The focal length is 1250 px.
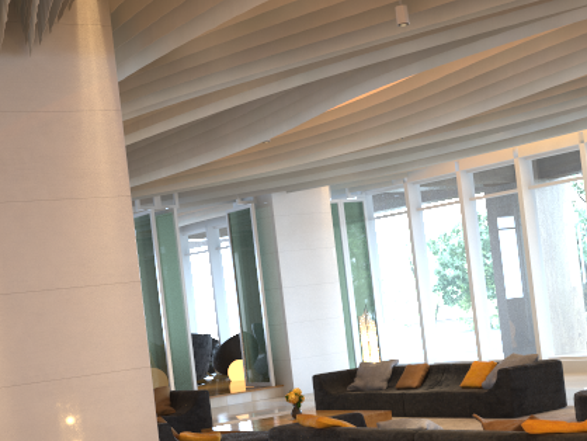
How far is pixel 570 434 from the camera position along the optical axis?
300 inches

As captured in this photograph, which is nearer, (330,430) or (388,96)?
(330,430)

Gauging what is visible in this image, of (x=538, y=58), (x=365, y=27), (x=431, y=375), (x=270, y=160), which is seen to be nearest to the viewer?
(x=365, y=27)

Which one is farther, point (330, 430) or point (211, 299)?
point (211, 299)

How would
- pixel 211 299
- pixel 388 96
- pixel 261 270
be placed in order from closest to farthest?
pixel 388 96 → pixel 261 270 → pixel 211 299

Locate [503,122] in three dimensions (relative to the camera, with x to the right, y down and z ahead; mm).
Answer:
(2637, -1220, 15766)

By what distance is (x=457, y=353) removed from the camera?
71.7 feet

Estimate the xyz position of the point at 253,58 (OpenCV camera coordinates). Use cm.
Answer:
(-33, -131, 1021)

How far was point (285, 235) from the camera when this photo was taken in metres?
21.6

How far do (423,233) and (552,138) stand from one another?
12.0 feet

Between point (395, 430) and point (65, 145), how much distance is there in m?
3.12

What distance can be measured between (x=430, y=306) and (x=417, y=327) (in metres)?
0.56

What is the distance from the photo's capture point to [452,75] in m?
13.7

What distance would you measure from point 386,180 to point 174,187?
5064 millimetres

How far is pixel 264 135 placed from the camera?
14.5m

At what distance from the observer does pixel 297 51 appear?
1003 centimetres

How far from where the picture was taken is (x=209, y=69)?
10.5 metres

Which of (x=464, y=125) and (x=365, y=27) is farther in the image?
(x=464, y=125)

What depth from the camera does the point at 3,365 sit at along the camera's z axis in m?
8.36

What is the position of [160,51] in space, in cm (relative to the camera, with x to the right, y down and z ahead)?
(-97, -124, 921)

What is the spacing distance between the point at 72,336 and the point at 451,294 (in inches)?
548

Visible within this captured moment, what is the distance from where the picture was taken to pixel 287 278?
70.6ft

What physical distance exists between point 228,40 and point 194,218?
1602 cm
